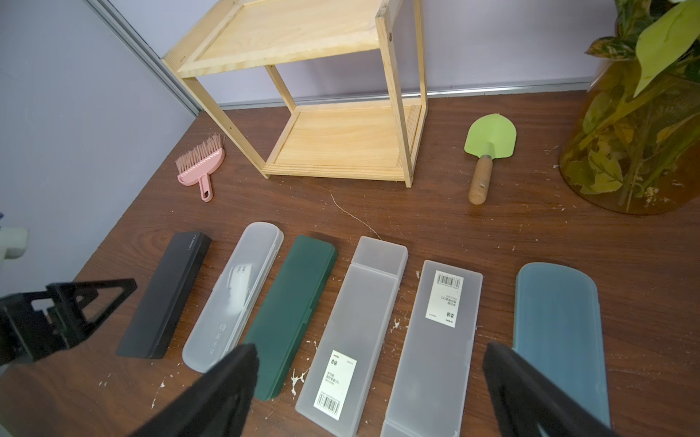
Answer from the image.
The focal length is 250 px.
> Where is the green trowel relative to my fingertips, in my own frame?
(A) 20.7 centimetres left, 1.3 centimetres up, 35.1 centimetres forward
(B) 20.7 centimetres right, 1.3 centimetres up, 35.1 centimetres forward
B
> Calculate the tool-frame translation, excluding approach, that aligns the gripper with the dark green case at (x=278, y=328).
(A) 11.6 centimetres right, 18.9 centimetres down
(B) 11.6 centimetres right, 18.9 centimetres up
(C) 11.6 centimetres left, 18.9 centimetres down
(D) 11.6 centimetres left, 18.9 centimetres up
C
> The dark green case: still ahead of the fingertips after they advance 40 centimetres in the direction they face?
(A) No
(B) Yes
A
